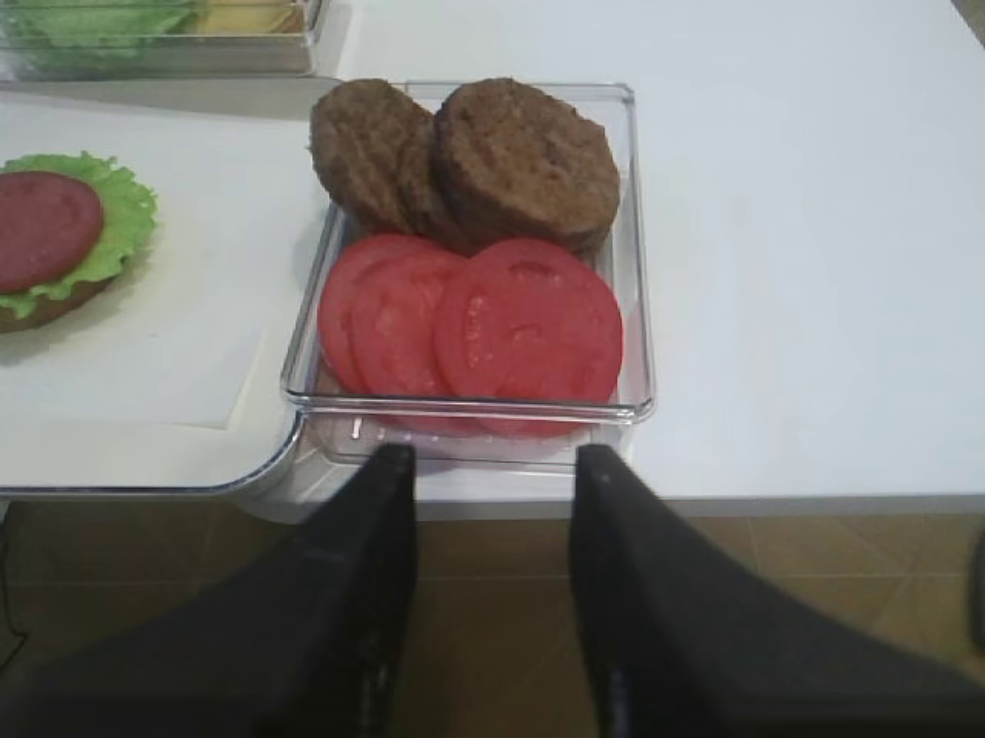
Prompt: Which lateral direction decreases the gripper's distance from the tomato slice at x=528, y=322?
Response: Right

Prompt: gripper close to the brown meat patty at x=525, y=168: should it move right or left to line up?
Response: Right

Prompt: In the image, should the brown meat patty move up or down to reach the tomato slice?
Response: Down

